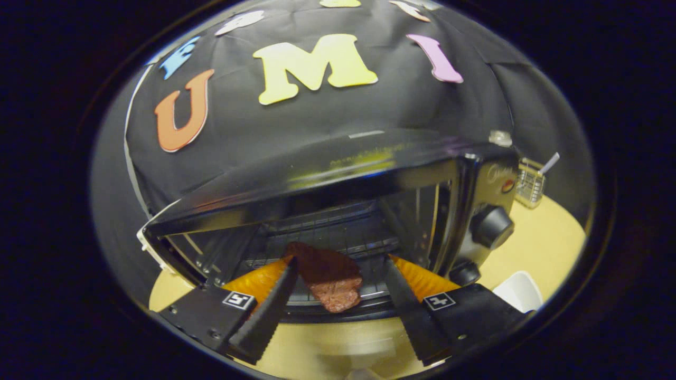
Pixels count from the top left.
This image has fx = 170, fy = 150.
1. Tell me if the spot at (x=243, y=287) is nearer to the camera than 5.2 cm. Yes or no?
No.
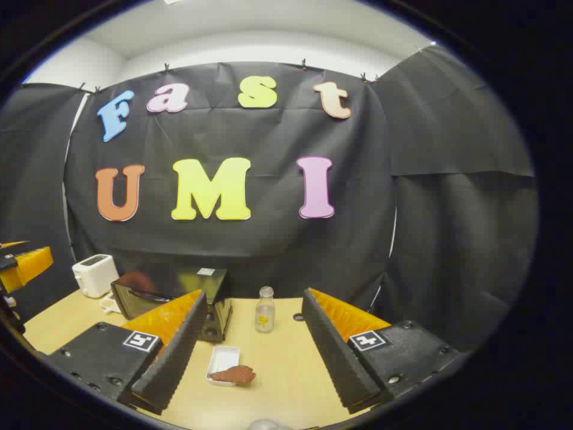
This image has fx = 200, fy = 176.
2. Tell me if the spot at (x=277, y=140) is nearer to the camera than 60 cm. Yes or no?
No.
